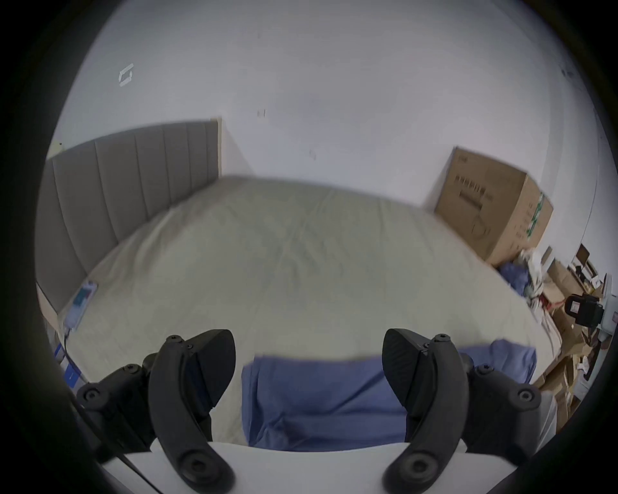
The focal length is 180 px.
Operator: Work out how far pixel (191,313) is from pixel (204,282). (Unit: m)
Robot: 0.082
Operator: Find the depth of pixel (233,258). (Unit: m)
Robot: 0.429
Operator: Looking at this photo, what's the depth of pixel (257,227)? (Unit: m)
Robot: 0.559
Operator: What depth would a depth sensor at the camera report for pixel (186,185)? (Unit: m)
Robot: 0.717
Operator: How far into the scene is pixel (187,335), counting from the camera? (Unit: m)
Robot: 0.247
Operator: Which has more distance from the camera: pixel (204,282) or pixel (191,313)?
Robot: pixel (204,282)
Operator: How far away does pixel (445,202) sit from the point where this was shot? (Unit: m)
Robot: 0.997
